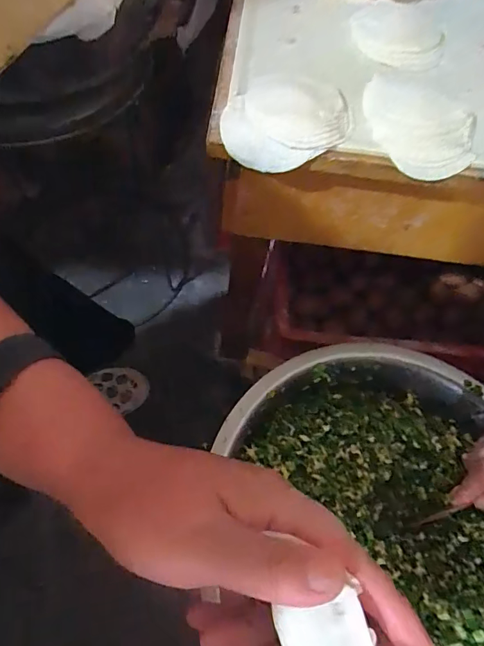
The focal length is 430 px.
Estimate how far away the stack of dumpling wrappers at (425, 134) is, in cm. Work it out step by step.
Endpoints: (366, 122), (475, 122)
Real size ≈ 8.5 cm
Size in the image = 475 − 366 = 109 px
Depth = focal length × real size / size in the image = 430 × 8.5 / 109 = 33.5 cm
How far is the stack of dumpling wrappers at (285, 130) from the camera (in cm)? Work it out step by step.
Endpoints: (219, 124), (351, 124)
Real size ≈ 10.4 cm
Size in the image = 351 − 219 = 132 px
Depth = focal length × real size / size in the image = 430 × 10.4 / 132 = 33.9 cm
